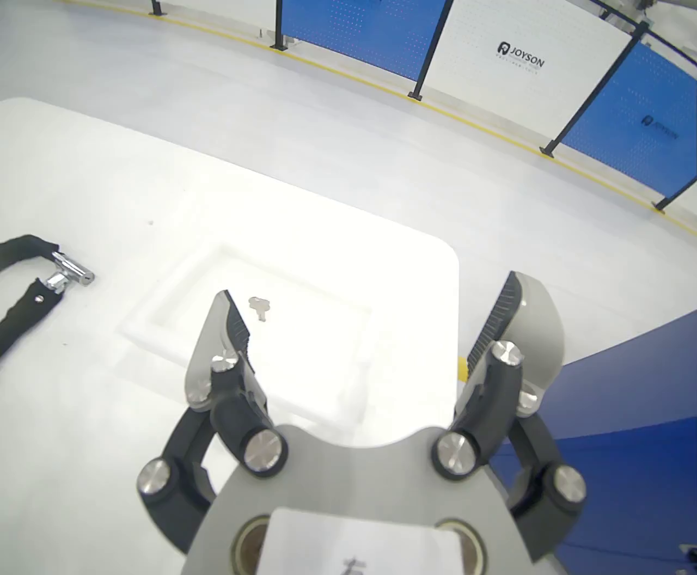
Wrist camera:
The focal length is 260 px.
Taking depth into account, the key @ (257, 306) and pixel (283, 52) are 3333 mm apart.
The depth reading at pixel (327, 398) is 300 mm.
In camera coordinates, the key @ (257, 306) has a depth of 338 mm.
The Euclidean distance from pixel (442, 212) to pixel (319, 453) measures 1843 mm.
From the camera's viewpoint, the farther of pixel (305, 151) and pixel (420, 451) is pixel (305, 151).
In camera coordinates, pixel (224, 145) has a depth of 1615 mm.
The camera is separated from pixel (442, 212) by 1733 mm.
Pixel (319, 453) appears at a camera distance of 59 mm.
